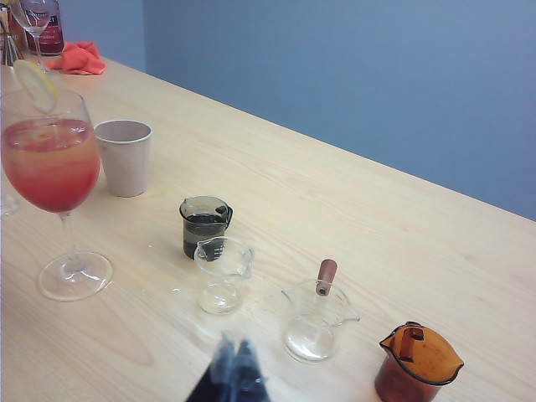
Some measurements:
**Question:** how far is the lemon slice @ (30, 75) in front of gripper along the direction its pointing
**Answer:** 10.6 in

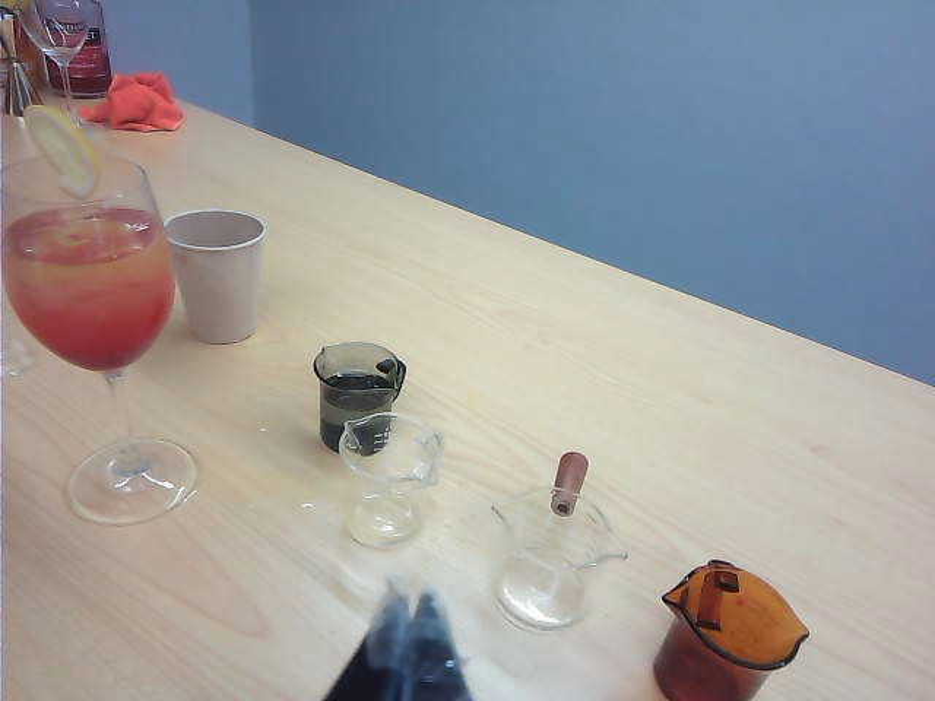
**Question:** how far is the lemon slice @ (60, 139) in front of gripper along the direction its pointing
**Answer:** 10.5 in

